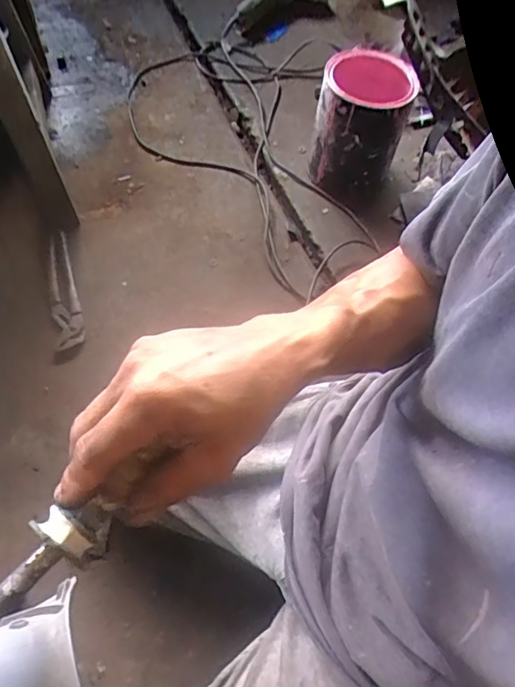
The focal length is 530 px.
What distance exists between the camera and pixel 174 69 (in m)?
1.216

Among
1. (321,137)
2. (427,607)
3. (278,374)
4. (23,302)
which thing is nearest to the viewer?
(278,374)

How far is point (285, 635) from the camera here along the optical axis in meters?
0.473

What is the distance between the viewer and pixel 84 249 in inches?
36.55

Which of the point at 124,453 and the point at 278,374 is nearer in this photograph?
the point at 124,453

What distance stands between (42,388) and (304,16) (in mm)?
1047

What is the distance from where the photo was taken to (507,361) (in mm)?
280

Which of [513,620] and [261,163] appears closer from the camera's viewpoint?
[513,620]

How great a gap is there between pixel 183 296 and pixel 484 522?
0.687m

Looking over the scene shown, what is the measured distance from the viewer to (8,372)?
777 mm

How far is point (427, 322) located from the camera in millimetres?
396

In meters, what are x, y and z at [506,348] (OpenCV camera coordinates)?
(0.130, 0.003, 0.280)

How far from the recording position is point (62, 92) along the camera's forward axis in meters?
1.143

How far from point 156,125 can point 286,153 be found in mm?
283

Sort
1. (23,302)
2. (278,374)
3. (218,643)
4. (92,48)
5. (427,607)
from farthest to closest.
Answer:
1. (92,48)
2. (23,302)
3. (218,643)
4. (427,607)
5. (278,374)

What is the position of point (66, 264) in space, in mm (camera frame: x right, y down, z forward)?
(-321, -133, 900)

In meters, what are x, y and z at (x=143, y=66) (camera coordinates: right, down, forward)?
(-0.264, -0.642, 1.240)

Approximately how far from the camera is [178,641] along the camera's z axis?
2.132 ft

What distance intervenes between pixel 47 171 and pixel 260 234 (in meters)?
0.376

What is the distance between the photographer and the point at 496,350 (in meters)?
0.286

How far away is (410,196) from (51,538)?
3.016 feet

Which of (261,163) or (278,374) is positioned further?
(261,163)

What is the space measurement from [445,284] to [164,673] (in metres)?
0.563
